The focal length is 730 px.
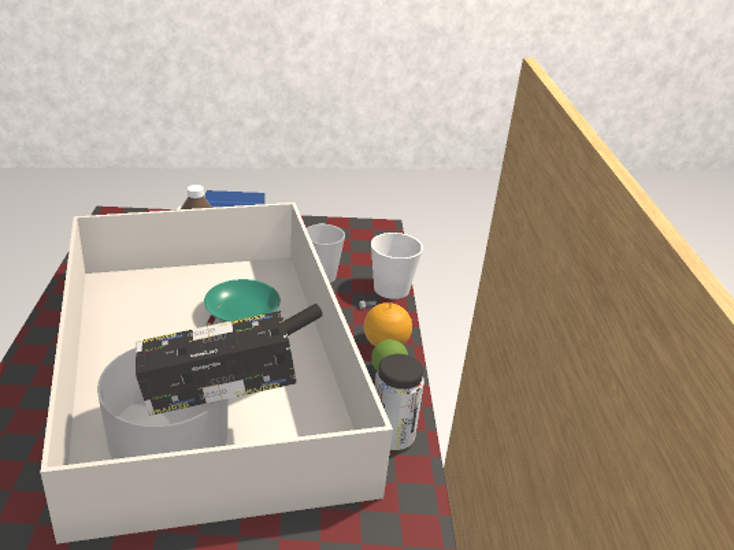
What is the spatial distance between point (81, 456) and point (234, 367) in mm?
252

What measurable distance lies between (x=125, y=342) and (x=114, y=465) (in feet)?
1.276

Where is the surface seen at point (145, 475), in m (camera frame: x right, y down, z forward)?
(-0.251, 0.227, 0.801)

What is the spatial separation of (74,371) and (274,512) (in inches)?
15.25

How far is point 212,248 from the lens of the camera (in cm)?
134.4

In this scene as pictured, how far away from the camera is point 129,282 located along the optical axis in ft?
4.216

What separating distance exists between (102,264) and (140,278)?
76 millimetres

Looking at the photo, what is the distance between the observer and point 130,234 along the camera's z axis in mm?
1281

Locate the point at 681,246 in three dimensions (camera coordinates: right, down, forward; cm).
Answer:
(33.0, -3.0, 81.1)

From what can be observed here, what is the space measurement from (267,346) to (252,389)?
0.068 meters

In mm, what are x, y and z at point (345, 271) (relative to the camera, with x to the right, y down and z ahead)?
(-43, -6, 1383)

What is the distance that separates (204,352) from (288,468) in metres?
0.174

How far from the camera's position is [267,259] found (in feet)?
4.563

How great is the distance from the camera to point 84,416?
39.09 inches

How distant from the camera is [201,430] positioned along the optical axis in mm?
899

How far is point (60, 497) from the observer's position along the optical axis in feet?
2.573

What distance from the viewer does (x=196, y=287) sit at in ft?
4.228

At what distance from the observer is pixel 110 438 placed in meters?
0.908
